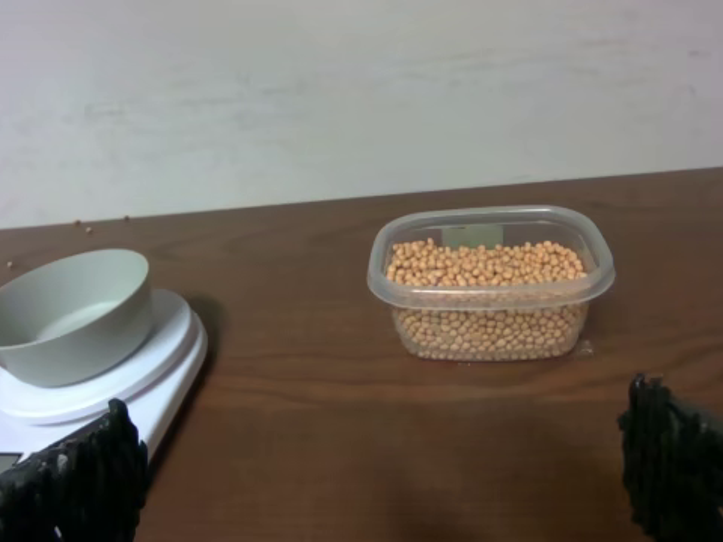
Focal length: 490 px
(1) If you cut the picture in two and binned the half without the bowl at (30, 316), which half, left or right, did you bin?
[A] left [B] right
Solution: B
(2) If this photo were cropped to just its right half, would most of the white scale at (23, 416) survive the crop?
[A] yes [B] no
Solution: B
